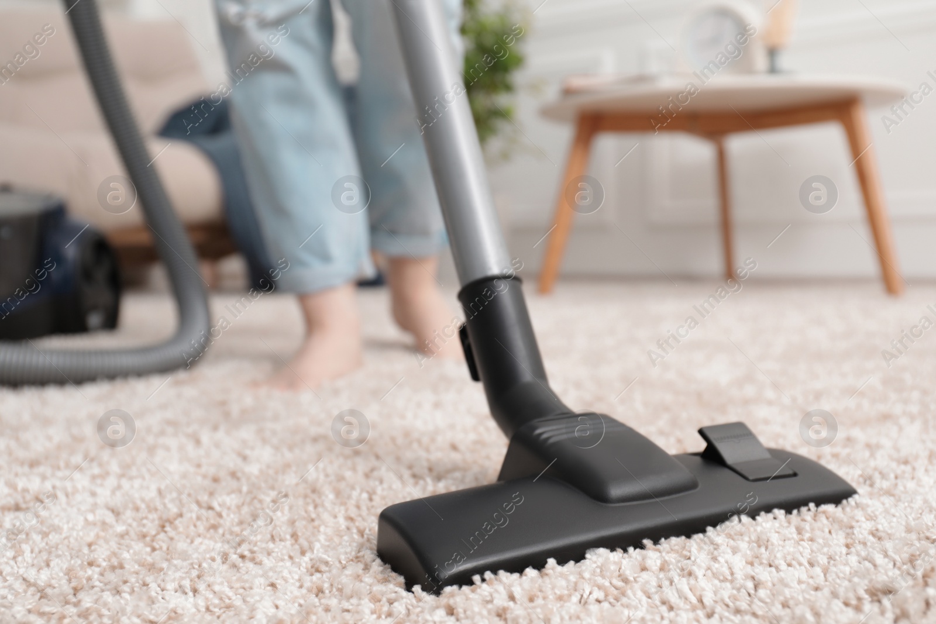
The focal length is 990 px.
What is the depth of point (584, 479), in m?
0.887
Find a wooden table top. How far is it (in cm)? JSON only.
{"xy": [720, 93], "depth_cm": 206.8}
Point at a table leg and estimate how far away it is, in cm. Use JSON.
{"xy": [871, 193], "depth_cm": 214.0}
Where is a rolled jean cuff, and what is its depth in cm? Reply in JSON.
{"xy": [322, 278], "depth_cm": 142.8}
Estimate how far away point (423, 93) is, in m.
1.018
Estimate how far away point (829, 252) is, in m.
2.703
